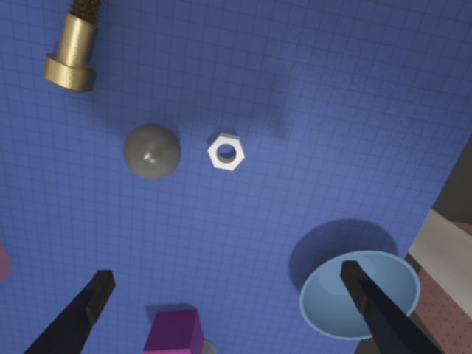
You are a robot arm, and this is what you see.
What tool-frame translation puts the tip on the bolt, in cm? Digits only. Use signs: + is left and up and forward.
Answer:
(10.0, 10.2, 9.7)
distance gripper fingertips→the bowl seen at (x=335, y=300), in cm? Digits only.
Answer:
19.8
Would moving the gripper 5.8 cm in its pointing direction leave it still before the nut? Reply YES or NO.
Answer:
YES
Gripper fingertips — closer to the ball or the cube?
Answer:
ball
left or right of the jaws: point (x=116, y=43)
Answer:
left
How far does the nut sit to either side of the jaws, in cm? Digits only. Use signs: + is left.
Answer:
0.4
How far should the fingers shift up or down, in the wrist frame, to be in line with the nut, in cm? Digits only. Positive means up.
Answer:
1.9
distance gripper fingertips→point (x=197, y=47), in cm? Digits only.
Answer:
15.8
